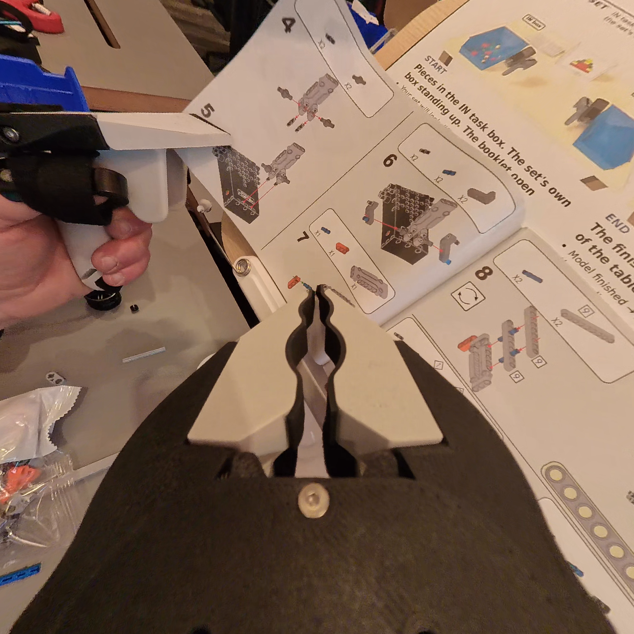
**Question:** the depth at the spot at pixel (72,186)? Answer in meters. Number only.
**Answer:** 0.141

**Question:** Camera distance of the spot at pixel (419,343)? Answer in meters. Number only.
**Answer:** 0.135

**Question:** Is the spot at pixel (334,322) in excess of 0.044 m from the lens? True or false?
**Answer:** True

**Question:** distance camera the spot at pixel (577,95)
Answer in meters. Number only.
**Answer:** 0.133

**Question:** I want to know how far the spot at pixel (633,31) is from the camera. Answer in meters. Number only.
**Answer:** 0.132

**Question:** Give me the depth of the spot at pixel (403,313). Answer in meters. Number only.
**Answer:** 0.140

